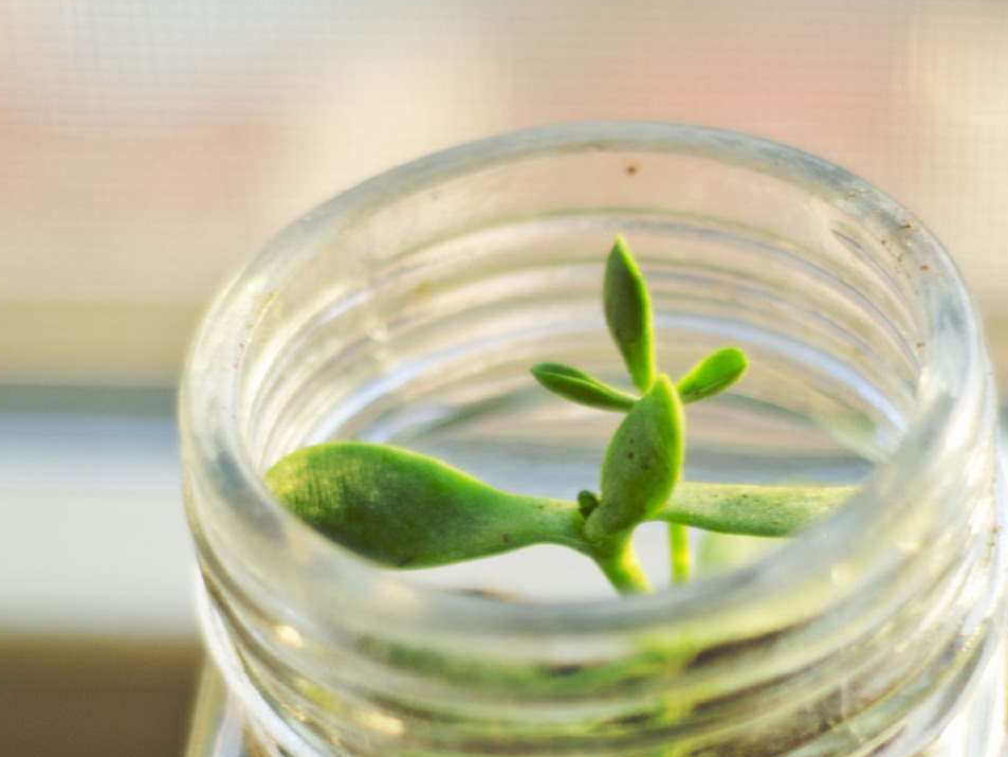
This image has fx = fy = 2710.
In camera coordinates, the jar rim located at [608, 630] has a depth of 140 mm.
